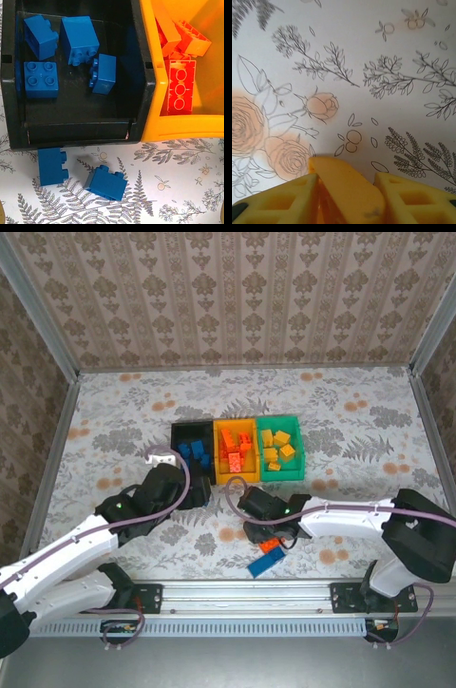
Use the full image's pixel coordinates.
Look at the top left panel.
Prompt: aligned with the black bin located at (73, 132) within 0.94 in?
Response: No

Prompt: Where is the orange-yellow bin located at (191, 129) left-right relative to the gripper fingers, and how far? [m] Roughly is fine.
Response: 0.09 m to the right, roughly.

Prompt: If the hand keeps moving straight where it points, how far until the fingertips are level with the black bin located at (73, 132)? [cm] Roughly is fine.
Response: The black bin located at (73, 132): 10 cm.

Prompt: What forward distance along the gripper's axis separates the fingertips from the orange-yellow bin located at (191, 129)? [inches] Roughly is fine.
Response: 5 in.

